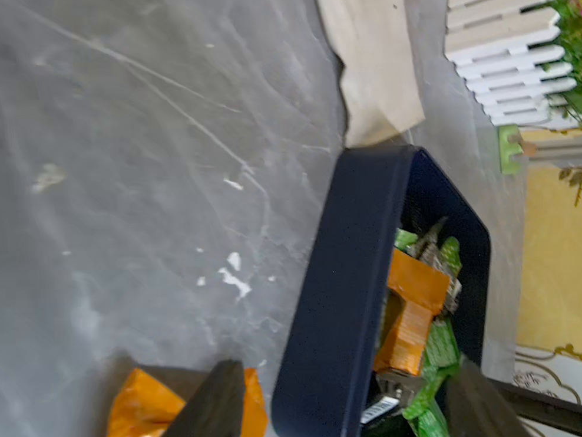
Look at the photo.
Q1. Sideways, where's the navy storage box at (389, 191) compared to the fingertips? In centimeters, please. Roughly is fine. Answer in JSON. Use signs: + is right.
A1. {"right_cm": 3}

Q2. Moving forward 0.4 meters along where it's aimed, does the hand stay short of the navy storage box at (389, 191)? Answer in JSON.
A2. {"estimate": false}

